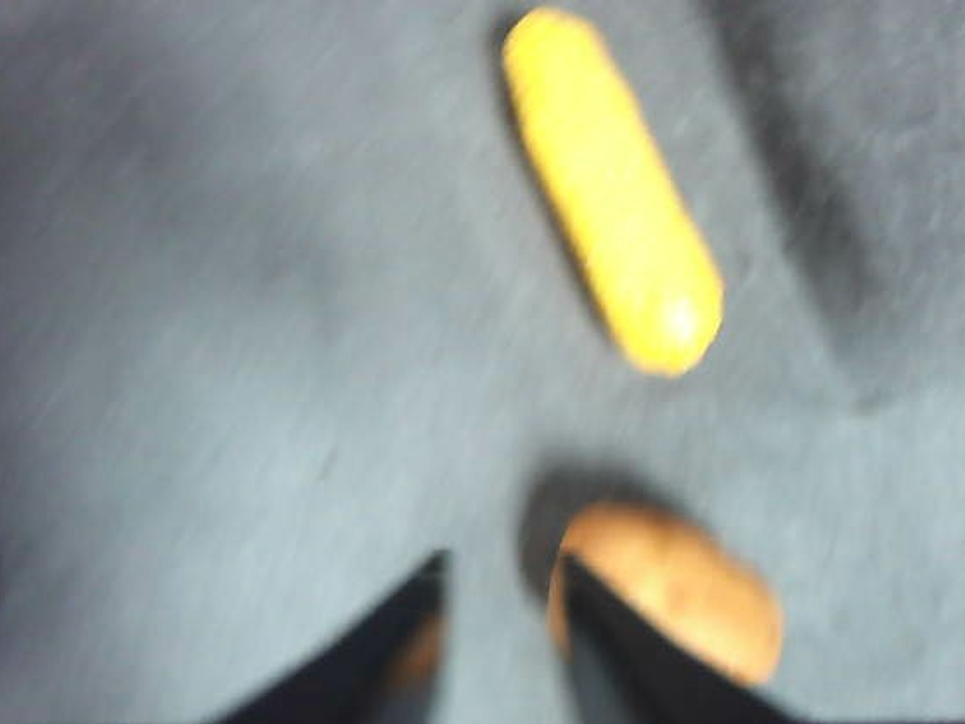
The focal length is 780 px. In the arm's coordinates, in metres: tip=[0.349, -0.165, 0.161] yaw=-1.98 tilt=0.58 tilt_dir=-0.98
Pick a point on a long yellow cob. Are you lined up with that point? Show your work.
Long yellow cob: pixel (647, 260)
Where the gripper would land: (361, 544)
Offset right in the picture ≈ 0.091 m
Offset up in the picture ≈ 0.097 m
Picture right, in the arm's axes = (cos(yaw), sin(yaw)) = (cos(-1.98), sin(-1.98)) = (-0.398, -0.917)
Picture up, in the arm's axes = (-sin(yaw), cos(yaw)) = (0.917, -0.398)
Move = offset right × picture right + offset up × picture up = 0.091 × (-0.398, -0.917) + 0.097 × (0.917, -0.398) = (0.053, -0.122) m
Goal = tip + move = (0.349, -0.165) + (0.053, -0.122) = (0.402, -0.287) m
Length of the move = √(0.053² + (-0.122)²) = 0.133 m
Lined up (within 0.02 m)? 0.133 ≥ 0.02, so no
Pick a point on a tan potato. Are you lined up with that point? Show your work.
Tan potato: pixel (666, 567)
Where the gripper would land: (361, 544)
Offset right in the picture ≈ 0.091 m
Offset up in the picture ≈ -0.008 m
Picture right, in the arm's axes = (cos(yaw), sin(yaw)) = (cos(-1.98), sin(-1.98)) = (-0.398, -0.917)
Picture up, in the arm's axes = (-sin(yaw), cos(yaw)) = (0.917, -0.398)
Move = offset right × picture right + offset up × picture up = 0.091 × (-0.398, -0.917) + (-0.008) × (0.917, -0.398) = (-0.044, -0.080) m
Goal = tip + move = (0.349, -0.165) + (-0.044, -0.080) = (0.305, -0.245) m
Length of the move = √((-0.044)² + (-0.080)²) = 0.091 m
Lined up (within 0.02 m)? 0.091 ≥ 0.02, so no
